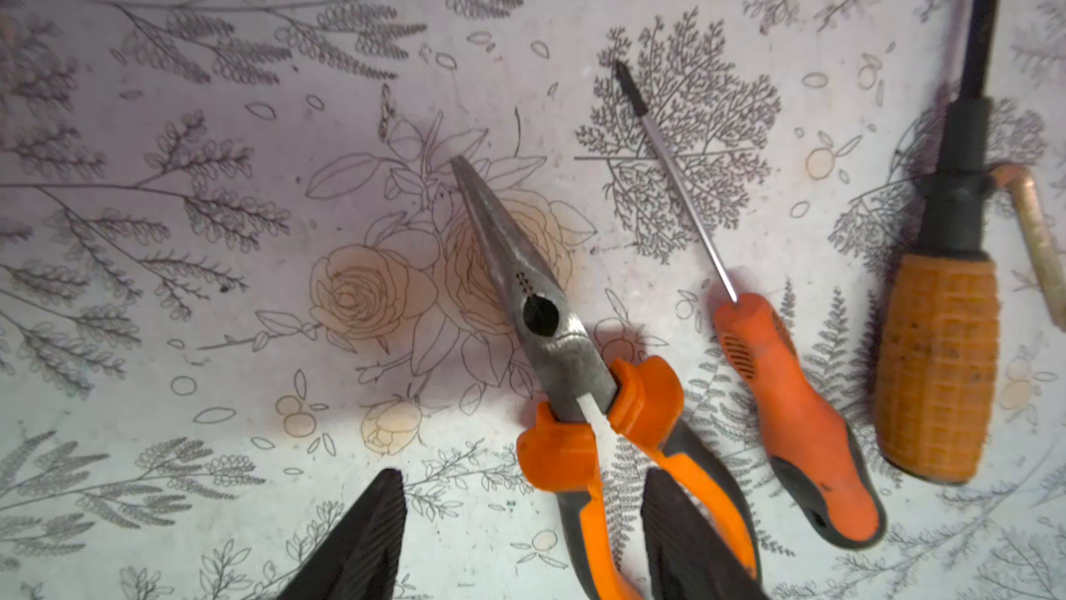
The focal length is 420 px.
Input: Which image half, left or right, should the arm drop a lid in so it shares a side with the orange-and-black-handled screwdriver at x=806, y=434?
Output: Right
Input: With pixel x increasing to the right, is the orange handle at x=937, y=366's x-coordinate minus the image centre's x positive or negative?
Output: Positive
